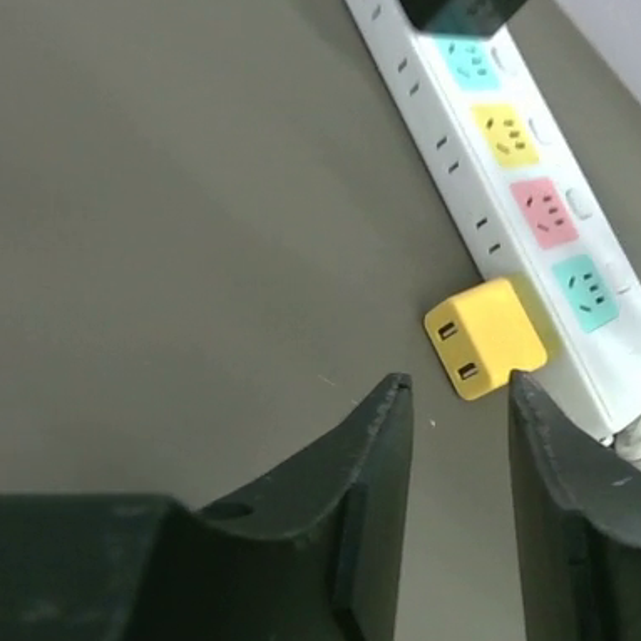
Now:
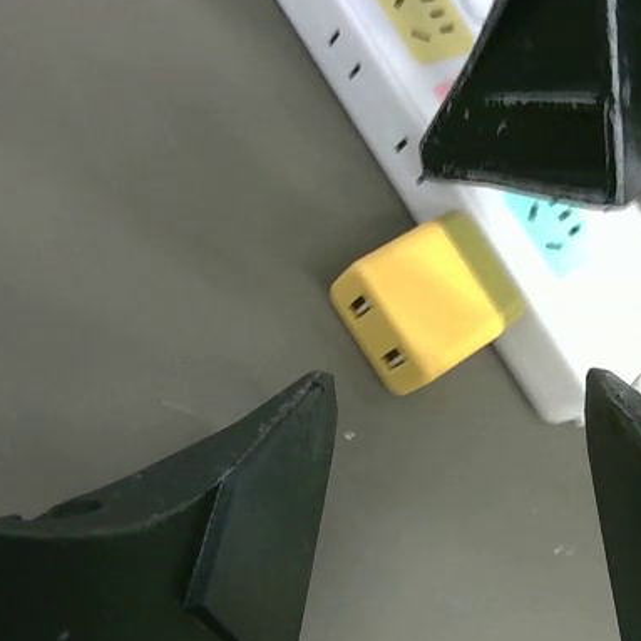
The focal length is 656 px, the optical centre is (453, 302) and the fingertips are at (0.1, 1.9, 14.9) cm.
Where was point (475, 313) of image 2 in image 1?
[529, 348]
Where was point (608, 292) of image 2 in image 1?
[621, 349]
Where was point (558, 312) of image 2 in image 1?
[585, 356]
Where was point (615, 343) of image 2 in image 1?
[623, 388]
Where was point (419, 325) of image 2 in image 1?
[490, 350]
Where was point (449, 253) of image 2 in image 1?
[514, 302]
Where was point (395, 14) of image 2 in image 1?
[486, 132]
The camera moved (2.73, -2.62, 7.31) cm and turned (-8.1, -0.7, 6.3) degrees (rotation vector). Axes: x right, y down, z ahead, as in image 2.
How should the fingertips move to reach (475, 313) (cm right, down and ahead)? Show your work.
Match in image 1: (529, 348)
Lens distortion: small
Without the rotation = (529, 348) rotated by (8.1, 0.7, -6.3) degrees = (537, 246)
Shift in y = 246 - 313 = -67 px
Pixels from centre = 246 - 302 = -56 px
Depth = (focal length * move down - pixels from centre * move ahead) / shift = (656 * (-2.62) - (-56) * 7.31) / (-67) = (-1718.72 - (-409.36)) / (-67) = -1309.36 / (-67) = 19.5 cm
Right of the camera = (x - centre x) * depth / focal length = (475 - 453) * 19.5 / 656 = 0.7 cm
Down from the camera = (y - centre y) * depth / focal length = (313 - 302) * 19.5 / 656 = 0.3 cm
Offset = (right, down, depth) - fingertips = (0.7, 0.3, 19.5) - (0.1, 1.9, 14.9) = (0.6, -1.6, 4.6) cm
Is that point where the fingertips would close? no
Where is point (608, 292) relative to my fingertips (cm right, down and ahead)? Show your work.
Match in image 1: (621, 349)
Lens distortion: small
Without the rotation = (621, 349) rotated by (8.1, 0.7, -6.3) degrees = (629, 237)
Shift in y = 237 - 292 = -55 px
Pixels from centre = 237 - 302 = -65 px
Depth = (focal length * move down - pixels from centre * move ahead) / shift = (656 * (-2.62) - (-65) * 7.31) / (-55) = (-1718.72 - (-475.15)) / (-55) = -1243.57 / (-55) = 22.6 cm
Right of the camera = (x - centre x) * depth / focal length = (608 - 453) * 22.6 / 656 = 5.3 cm
Down from the camera = (y - centre y) * depth / focal length = (292 - 302) * 22.6 / 656 = -0.3 cm
Offset = (right, down, depth) - fingertips = (5.3, -0.3, 22.6) - (0.1, 1.9, 14.9) = (5.2, -2.2, 7.7) cm
Is that point where the fingertips would close? no
